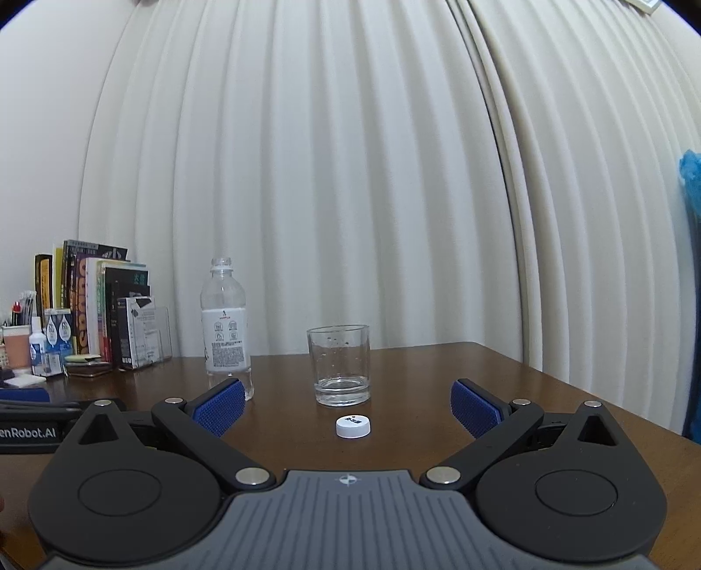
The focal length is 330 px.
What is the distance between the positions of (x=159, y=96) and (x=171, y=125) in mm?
147

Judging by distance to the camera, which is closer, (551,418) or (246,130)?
(551,418)

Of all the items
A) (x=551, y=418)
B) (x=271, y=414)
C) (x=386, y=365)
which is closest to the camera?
(x=551, y=418)

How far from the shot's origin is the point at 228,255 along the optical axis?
2.421ft

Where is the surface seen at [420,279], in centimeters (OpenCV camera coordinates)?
(15.4, -6.1, 74.5)

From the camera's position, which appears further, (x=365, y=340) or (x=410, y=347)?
(x=410, y=347)

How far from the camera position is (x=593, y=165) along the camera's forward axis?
0.684m

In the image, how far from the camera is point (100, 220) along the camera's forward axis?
76.0cm

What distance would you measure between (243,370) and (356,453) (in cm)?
19.7

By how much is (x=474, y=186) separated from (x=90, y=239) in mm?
1119

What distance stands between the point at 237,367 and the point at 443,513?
1.184 feet

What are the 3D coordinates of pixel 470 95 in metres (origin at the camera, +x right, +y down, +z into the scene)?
(0.319, -0.572, 0.717)

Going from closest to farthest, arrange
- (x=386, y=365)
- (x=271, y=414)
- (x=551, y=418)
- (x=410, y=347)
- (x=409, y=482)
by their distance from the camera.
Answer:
1. (x=409, y=482)
2. (x=551, y=418)
3. (x=271, y=414)
4. (x=386, y=365)
5. (x=410, y=347)

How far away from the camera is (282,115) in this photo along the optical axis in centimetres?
73.9

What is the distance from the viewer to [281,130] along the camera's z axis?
0.739m

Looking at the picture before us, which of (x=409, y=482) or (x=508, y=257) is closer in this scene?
(x=409, y=482)

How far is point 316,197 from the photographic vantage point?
0.748 m

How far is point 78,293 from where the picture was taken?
53.4 centimetres

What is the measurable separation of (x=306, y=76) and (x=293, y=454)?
908 millimetres

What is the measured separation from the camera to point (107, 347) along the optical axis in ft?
1.830

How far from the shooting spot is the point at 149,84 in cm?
74.5

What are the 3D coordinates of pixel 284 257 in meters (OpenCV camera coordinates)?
(-0.157, -0.112, 0.738)

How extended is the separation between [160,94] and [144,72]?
17.9cm
